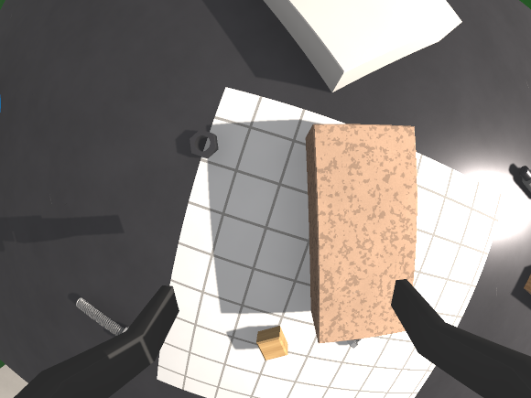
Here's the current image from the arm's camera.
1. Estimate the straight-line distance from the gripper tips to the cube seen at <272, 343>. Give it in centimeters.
Roughly 12.5 cm.
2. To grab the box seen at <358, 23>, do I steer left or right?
Right.
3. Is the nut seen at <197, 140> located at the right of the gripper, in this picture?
No.
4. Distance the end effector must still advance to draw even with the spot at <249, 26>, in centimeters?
Roughly 14.4 cm.
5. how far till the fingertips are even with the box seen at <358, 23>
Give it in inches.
Roughly 3.8 in.
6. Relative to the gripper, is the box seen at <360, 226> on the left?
No.
